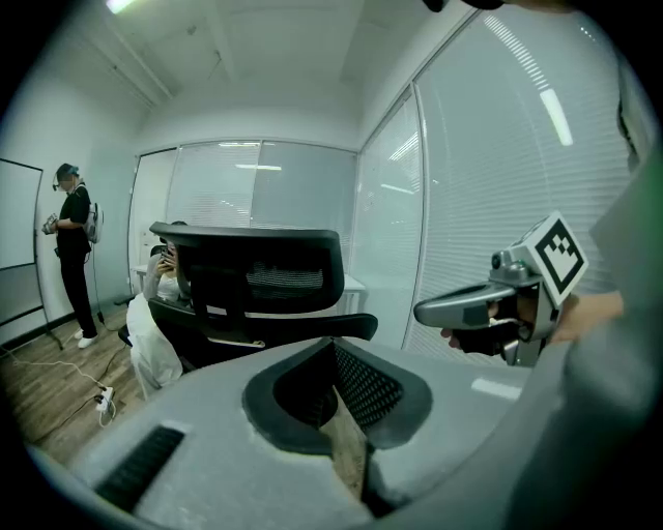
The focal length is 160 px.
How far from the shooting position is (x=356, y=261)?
174.5 cm

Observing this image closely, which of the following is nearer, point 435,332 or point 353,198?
point 435,332

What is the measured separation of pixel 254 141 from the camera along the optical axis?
158.3 centimetres

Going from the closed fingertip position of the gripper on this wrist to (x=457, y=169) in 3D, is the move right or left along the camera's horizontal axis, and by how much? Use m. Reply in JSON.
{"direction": "right", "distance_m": 0.586}

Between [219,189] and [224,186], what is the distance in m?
0.08

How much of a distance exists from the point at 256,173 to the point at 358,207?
131.9cm

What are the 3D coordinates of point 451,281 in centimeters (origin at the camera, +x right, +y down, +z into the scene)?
(54.5, 8.5, 61.8)

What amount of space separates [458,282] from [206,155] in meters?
2.80

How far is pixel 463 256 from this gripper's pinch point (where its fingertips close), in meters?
0.72

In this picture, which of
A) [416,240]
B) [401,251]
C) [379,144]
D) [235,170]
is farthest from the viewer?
[235,170]

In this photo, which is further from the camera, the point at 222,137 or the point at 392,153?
the point at 222,137

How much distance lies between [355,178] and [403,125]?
1000mm

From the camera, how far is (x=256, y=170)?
5.398 feet

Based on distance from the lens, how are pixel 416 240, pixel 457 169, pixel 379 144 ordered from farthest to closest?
pixel 379 144, pixel 416 240, pixel 457 169

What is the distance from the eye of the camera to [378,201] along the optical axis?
132.4cm

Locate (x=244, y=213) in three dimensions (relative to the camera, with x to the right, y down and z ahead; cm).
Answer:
(-104.2, -58.3, 168.1)

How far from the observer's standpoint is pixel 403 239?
38.54 inches

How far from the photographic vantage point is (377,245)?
4.301ft

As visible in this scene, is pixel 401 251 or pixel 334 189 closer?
pixel 401 251

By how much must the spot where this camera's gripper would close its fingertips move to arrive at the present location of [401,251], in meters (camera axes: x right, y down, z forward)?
(0.452, -0.131, 0.886)

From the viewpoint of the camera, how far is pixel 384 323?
1112mm

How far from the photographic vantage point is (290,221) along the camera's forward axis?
1.80m

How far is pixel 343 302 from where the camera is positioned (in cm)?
190.5

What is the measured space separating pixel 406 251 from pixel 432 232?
22.5 cm

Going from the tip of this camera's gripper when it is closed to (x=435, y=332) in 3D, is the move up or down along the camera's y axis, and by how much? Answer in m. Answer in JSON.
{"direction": "down", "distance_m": 0.299}

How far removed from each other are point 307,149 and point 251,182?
81.7cm

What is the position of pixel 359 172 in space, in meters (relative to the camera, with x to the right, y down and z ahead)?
(0.342, -1.129, 1.782)
